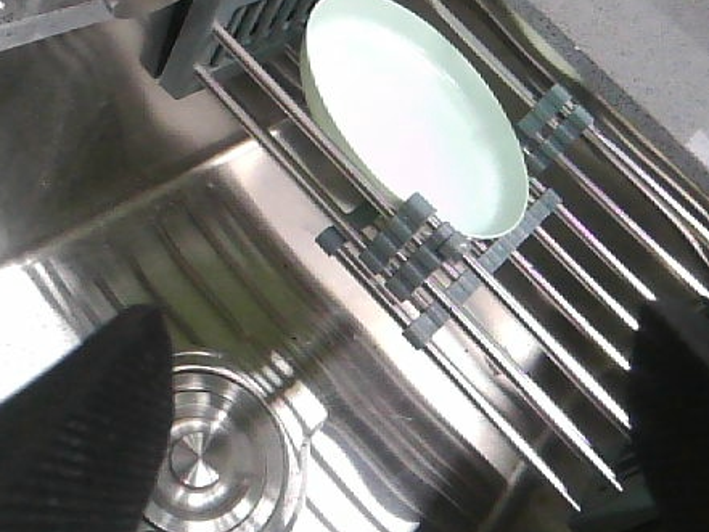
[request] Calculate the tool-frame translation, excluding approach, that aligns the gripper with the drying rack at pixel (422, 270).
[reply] It's 1.2 cm right and 13.1 cm down.
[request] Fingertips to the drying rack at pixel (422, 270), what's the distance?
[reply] That's about 28.7 cm.
